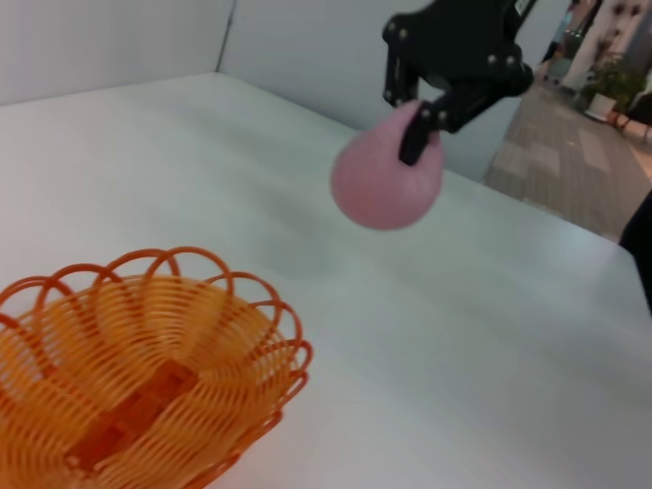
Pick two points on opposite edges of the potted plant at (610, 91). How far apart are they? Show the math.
Physical span ~ 42.2 cm
Edges: (590, 77), (628, 104)
Span in pixels = sqrt((628 - 590)**2 + (104 - 77)**2) = 47 px
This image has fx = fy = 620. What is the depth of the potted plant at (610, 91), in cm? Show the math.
Distance from the camera = focal length * physical span / span in pixels = 620 * 42.2 / 47 = 556.7 cm
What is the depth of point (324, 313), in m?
0.414
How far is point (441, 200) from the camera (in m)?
0.693
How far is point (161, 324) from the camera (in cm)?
31.2
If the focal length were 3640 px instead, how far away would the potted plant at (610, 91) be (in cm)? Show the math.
Distance from the camera = focal length * physical span / span in pixels = 3640 * 42.2 / 47 = 3268.3 cm
